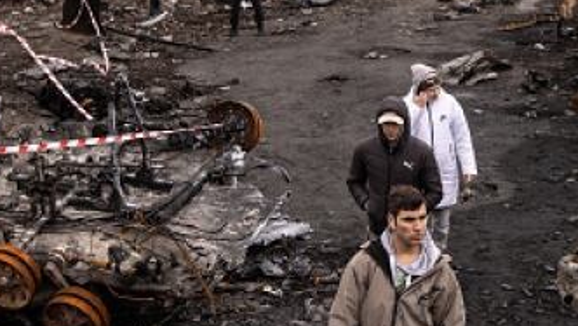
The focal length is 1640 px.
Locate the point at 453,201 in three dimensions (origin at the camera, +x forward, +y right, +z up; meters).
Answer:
(10.19, 1.03, -0.24)

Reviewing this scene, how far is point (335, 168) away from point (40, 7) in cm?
899

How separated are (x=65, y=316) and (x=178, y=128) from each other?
12.4ft

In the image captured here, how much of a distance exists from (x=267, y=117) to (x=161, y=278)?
7.10m

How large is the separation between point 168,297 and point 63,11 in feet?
39.0

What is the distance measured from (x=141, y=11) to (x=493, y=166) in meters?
9.80

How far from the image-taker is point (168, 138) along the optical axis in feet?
42.0

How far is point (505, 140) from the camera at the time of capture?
15942mm

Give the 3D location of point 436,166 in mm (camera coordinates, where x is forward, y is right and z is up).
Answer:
(9104, 819, -18)

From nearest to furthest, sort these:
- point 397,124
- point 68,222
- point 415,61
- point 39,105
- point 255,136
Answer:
1. point 397,124
2. point 68,222
3. point 255,136
4. point 39,105
5. point 415,61

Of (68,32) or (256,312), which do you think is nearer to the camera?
(256,312)

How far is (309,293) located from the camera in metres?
11.3

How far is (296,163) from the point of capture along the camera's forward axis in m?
15.0

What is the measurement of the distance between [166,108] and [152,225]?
6.34 meters

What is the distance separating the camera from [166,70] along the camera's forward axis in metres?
19.8

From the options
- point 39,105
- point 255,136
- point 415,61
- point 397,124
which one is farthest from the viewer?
point 415,61

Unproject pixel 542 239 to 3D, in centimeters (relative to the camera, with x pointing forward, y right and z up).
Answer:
(1260, 196, -59)

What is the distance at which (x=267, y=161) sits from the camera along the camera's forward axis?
14996 mm

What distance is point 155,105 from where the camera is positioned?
16772 mm

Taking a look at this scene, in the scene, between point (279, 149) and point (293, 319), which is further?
point (279, 149)

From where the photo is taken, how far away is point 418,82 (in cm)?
987

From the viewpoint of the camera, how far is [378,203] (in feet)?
30.2

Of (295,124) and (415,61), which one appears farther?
(415,61)
